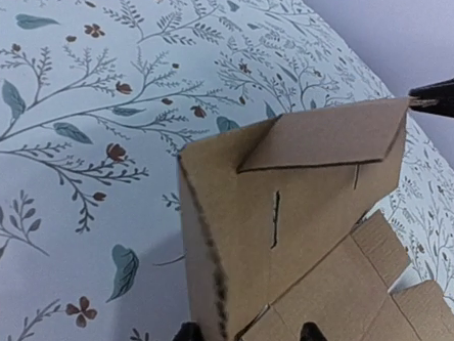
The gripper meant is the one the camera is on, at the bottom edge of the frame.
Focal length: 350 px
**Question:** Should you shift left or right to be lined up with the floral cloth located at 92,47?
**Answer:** Going by the photo, left.

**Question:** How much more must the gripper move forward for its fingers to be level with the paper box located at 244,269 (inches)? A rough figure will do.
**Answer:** 2 inches.

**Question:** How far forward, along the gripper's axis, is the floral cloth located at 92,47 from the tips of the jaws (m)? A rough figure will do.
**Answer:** Close to 0.17 metres.

